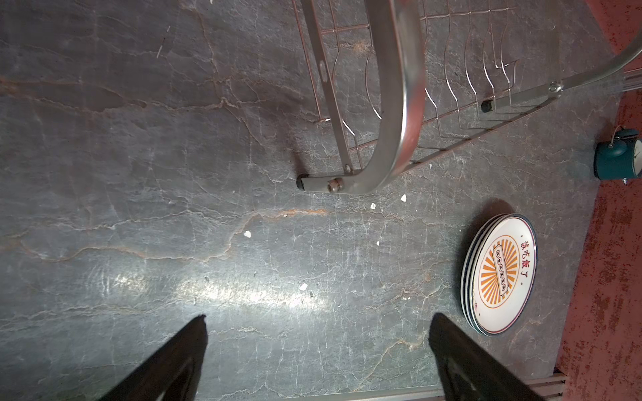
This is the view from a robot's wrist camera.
1. tcp to the dish rack located at (405, 87) along the approach axis, how far
Answer in inches.
1.0 in.
2. Would the gripper have to move left or right to meet the dish rack located at (405, 87)?
Right.
3. how about the dish rack located at (405, 87), up or down from the tool axis in the gripper cam?
Up.
